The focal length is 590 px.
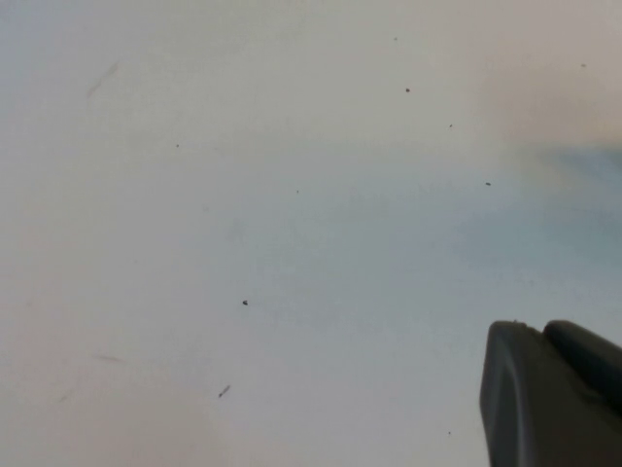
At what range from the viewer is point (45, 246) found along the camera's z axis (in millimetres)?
331

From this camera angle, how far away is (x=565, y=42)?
1.498ft

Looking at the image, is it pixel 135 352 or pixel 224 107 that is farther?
pixel 224 107

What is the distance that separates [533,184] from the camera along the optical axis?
1.123 ft

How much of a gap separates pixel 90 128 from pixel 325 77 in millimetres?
168

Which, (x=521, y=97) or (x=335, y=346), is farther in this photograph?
(x=521, y=97)

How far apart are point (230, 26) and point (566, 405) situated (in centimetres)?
45.7

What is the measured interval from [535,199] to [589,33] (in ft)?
0.706

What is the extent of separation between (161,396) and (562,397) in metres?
0.210

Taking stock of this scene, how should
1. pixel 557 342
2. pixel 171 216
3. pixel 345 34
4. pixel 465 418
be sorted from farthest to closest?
pixel 345 34, pixel 171 216, pixel 465 418, pixel 557 342

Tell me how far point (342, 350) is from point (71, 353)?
0.423ft

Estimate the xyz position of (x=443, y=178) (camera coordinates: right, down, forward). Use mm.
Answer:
(81, -37, 349)

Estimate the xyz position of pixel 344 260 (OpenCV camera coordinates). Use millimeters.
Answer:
(20, 10, 310)

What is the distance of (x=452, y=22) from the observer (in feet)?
1.602

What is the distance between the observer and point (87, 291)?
30.8cm

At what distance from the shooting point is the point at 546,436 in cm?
7.3

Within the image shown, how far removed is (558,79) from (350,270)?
9.08 inches

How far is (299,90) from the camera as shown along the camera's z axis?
41.9 centimetres

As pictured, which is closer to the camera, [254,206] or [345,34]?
[254,206]

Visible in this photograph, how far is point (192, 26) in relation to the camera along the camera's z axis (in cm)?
48.1

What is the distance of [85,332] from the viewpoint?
0.951ft

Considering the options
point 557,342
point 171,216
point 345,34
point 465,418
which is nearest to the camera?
point 557,342

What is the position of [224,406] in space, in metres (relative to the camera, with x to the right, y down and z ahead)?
(-0.036, 0.072, 0.256)
